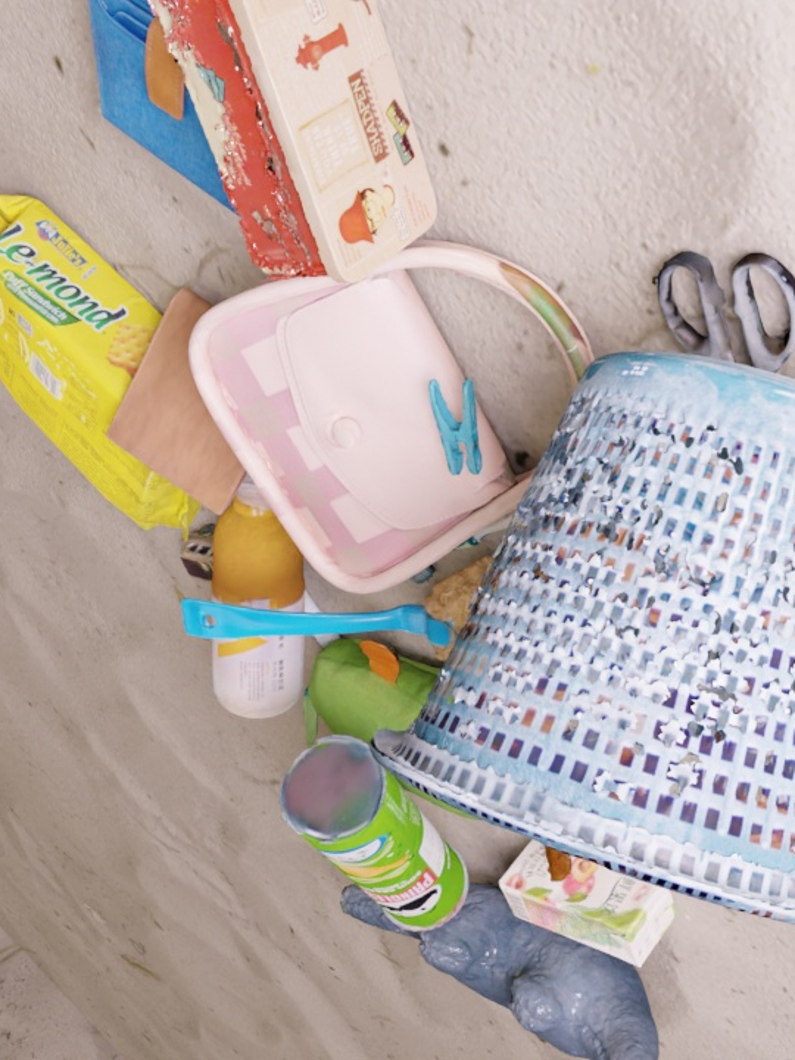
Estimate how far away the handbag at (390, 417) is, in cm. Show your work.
Opposite edges: (252, 481), (549, 286)
Physical span across the line of sight ≈ 19.9 cm
Span in the image = √((549 - 252)² + (481 - 286)²) = 355 px
Focal length ≈ 1350 px
Depth = focal length · physical span / span in the image = 1350 · 19.9 / 355 = 75.7 cm
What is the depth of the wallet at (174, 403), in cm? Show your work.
Opposite edges: (210, 303), (134, 458)
Physical span across the line of sight ≈ 11.2 cm
Span in the image = √((210 - 134)² + (458 - 303)²) = 173 px
Depth = focal length · physical span / span in the image = 1350 · 11.2 / 173 = 87.4 cm
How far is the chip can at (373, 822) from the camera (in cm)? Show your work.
Opposite edges: (301, 752), (442, 925)
Physical span across the line of sight ≈ 15.3 cm
Span in the image = √((442 - 301)² + (925 - 752)²) = 223 px
Depth = focal length · physical span / span in the image = 1350 · 15.3 / 223 = 92.6 cm
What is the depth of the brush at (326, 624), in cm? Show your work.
Opposite edges: (182, 618), (488, 574)
Physical span across the line of sight ≈ 19.4 cm
Span in the image = √((488 - 182)² + (618 - 574)²) = 309 px
Depth = focal length · physical span / span in the image = 1350 · 19.4 / 309 = 84.8 cm
